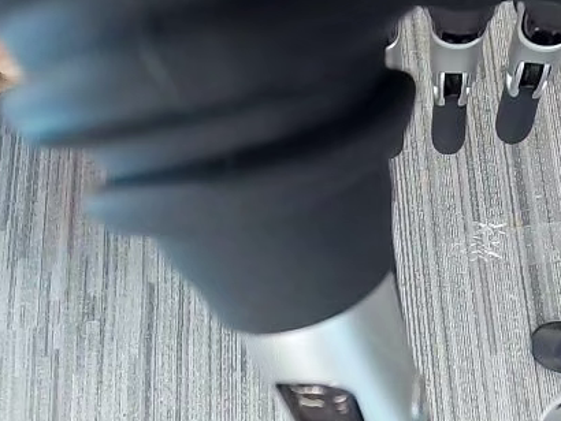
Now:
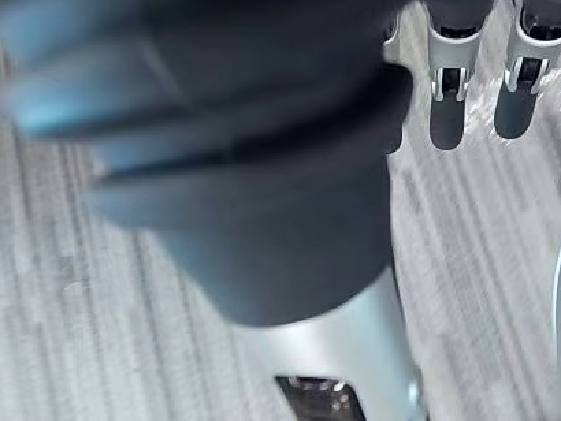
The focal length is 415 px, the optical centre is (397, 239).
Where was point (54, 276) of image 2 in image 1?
[78, 311]
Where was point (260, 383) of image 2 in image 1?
out of view
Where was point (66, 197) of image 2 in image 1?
[102, 243]
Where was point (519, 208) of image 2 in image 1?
[486, 354]
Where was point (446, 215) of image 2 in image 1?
[419, 343]
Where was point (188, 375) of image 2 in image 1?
out of view
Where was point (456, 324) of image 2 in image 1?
out of view
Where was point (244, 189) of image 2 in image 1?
on the gripper
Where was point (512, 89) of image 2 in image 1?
on the gripper
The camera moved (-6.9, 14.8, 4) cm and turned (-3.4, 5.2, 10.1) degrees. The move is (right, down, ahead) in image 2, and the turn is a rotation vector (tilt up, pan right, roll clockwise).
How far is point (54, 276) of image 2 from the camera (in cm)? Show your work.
Same point in image 1: (78, 311)
Lens distortion: small
With the camera's turn undone = (78, 311) rotated by (3.4, -5.2, -10.1) degrees = (36, 352)
Parallax in y = 352 − 276 = 76 px
Pixels from centre = 352 − 239 = 113 px
Depth = (focal length × move down − pixels from centre × move ahead) ÷ parallax = (415 × 14.8 − 113 × 4) ÷ 76 = (6142 − 452) ÷ 76 = 5690 ÷ 76 = 74.9 cm
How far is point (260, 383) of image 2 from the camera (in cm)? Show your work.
Same point in image 1: out of view, so can't triangulate
Depth ≈ 63.6 cm
